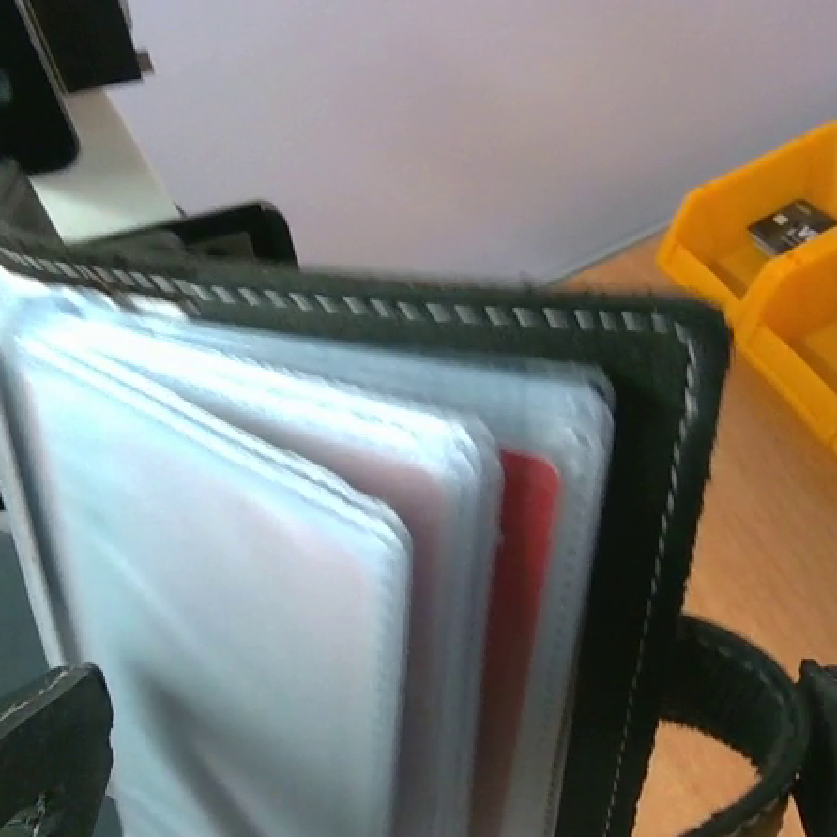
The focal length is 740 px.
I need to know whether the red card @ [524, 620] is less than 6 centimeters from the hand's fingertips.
yes
